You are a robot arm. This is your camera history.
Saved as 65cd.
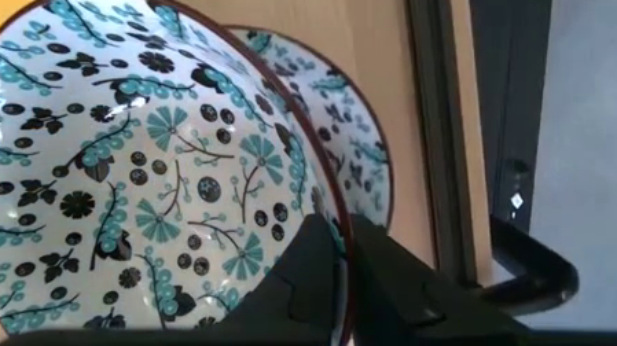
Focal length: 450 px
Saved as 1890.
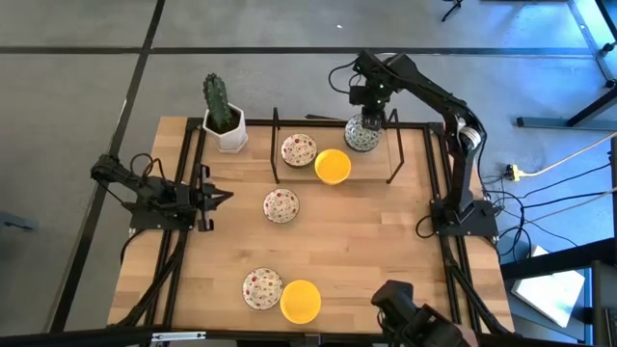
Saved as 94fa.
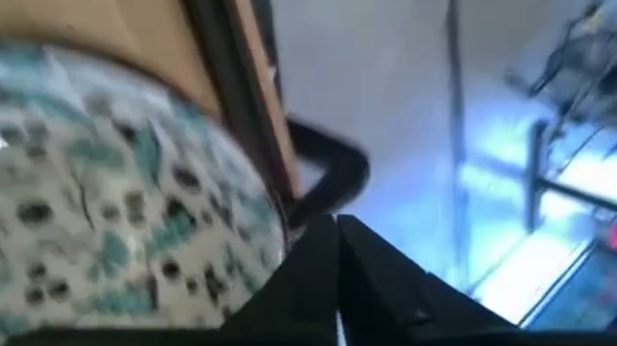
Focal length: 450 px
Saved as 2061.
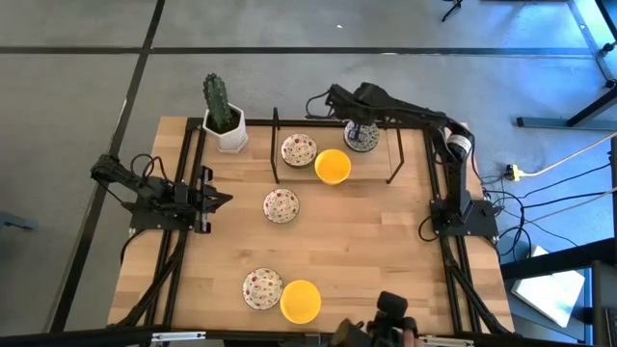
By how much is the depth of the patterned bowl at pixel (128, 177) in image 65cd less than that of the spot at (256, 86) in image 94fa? 10.4 cm.
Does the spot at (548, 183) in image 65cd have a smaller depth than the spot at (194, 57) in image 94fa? Nope.
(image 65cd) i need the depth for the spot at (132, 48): 12.2 cm.
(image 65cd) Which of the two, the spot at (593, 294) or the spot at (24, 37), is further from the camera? The spot at (593, 294).
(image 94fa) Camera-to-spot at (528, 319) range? 295.9 cm.
